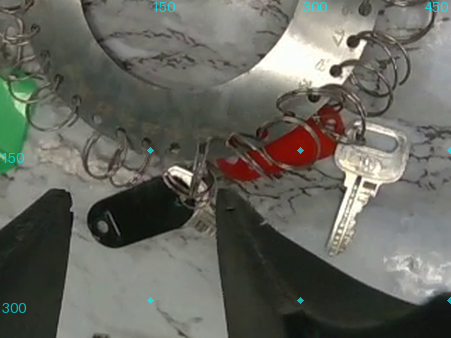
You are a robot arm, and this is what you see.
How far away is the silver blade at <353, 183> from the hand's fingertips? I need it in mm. About 92 mm.
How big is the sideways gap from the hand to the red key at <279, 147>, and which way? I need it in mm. Maybe 49 mm to the right.
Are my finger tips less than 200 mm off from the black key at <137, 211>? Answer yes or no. yes
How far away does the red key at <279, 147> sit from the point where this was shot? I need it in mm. About 202 mm.
